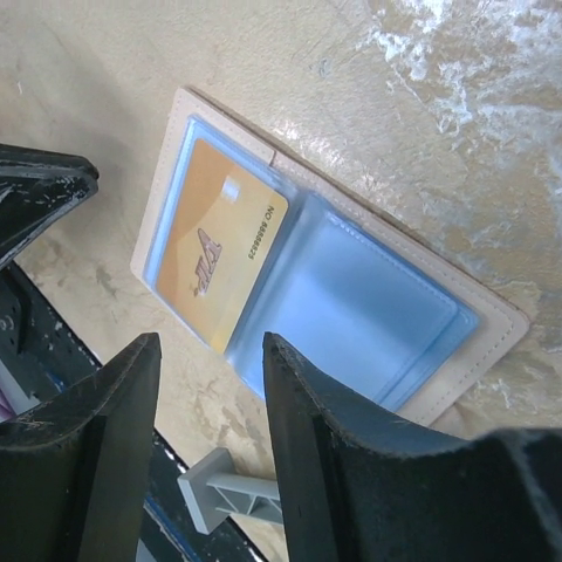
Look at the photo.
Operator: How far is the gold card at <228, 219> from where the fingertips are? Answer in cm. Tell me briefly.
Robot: The separation between the fingertips and the gold card at <228, 219> measures 6.3 cm.
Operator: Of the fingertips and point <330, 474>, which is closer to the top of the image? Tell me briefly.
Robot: The fingertips are nearer the top of the image than point <330, 474>.
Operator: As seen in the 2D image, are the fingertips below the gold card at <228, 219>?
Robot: Yes.
